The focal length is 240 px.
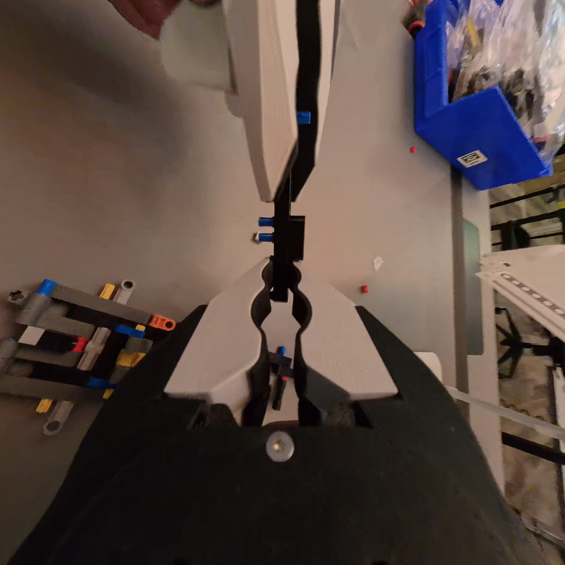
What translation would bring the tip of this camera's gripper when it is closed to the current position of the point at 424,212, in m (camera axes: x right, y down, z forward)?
(0.224, -0.097, 0.223)

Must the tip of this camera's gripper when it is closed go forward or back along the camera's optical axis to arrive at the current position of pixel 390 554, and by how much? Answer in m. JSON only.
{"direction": "back", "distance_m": 0.115}

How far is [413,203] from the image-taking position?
360mm

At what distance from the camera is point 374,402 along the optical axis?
6.2cm

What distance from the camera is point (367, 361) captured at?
0.072 metres

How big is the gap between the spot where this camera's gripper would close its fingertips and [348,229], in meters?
0.154

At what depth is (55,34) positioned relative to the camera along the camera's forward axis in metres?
0.147

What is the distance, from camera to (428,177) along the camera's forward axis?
1.291 ft

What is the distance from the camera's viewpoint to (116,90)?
6.39 inches

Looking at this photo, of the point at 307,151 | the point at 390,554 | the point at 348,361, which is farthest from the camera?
the point at 307,151

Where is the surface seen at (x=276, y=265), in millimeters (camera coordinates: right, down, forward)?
(-3, -9, 126)

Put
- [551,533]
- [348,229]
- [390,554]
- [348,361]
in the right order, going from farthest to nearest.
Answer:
[551,533]
[348,229]
[348,361]
[390,554]

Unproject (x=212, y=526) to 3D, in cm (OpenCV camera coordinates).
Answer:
(-1.2, 4.1, 3.9)

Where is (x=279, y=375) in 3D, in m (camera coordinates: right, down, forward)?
(-0.003, 0.081, 0.207)

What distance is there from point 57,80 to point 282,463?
0.766ft

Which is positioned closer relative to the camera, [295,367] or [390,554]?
[390,554]

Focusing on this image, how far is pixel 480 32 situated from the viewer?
1.137 ft

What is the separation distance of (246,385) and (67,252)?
145 millimetres

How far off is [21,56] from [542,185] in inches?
180.06

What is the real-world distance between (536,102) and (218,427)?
53.9cm

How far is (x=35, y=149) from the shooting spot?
0.137 m

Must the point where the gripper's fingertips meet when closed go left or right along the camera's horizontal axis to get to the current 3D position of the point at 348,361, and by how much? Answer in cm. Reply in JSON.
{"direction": "right", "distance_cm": 2.0}

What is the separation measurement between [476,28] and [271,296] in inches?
20.78

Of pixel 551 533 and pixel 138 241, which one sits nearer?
pixel 138 241

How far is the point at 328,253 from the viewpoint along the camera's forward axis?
25.6 cm

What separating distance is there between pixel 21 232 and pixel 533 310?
1.070 ft

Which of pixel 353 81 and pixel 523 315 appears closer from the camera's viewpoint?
pixel 353 81
